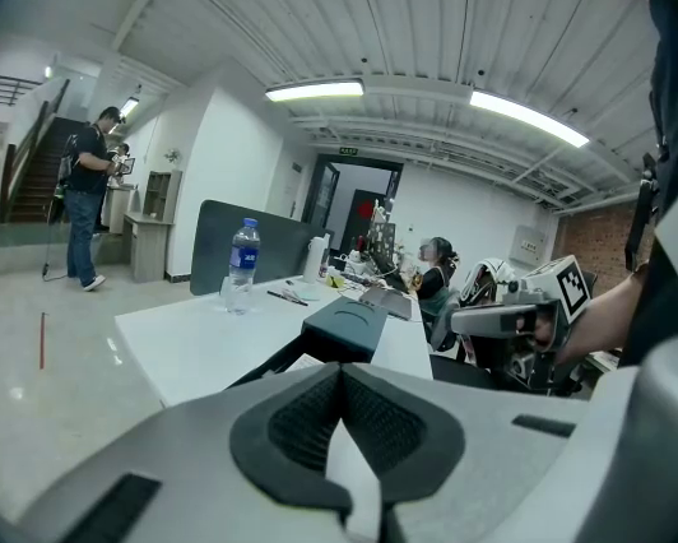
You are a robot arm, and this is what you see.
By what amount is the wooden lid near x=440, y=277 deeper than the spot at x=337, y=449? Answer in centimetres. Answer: I can't find the wooden lid in this picture.
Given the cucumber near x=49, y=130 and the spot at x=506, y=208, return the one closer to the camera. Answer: I can't see the cucumber here.
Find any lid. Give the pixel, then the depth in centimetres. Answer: x=349, y=319, 43.2 centimetres
